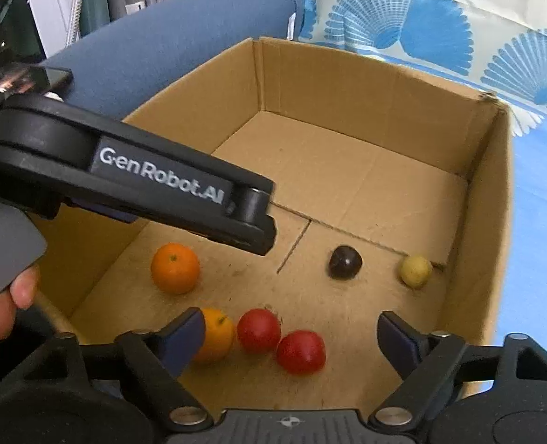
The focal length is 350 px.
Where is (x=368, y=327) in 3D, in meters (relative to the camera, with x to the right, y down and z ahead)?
(0.069, 0.076, 0.239)

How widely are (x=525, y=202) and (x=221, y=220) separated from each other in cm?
39.6

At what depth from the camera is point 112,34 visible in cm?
35.0

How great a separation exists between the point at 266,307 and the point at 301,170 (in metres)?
0.151

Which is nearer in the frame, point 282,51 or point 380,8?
point 282,51

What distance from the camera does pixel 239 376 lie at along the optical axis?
0.721 feet

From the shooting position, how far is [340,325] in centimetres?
24.2

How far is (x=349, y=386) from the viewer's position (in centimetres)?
21.1

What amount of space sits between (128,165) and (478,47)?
59.3 cm

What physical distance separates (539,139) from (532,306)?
0.296 metres

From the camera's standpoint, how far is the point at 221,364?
0.226m

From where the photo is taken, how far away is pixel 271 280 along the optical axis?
0.892 feet

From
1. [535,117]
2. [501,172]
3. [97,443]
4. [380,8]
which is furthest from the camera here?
[380,8]

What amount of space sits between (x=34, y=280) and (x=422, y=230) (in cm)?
28.7

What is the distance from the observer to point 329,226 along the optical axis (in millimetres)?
303

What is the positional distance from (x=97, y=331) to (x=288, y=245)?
0.573 feet

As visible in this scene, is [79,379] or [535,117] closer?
[79,379]

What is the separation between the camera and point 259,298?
0.857ft

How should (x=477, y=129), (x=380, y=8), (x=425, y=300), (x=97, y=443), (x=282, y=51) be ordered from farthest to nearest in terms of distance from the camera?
1. (x=380, y=8)
2. (x=282, y=51)
3. (x=477, y=129)
4. (x=425, y=300)
5. (x=97, y=443)

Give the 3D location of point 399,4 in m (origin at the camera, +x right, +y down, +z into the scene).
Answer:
(0.204, -0.365, 0.474)

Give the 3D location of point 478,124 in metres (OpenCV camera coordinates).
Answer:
(0.192, -0.094, 0.279)

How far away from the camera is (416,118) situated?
318 mm
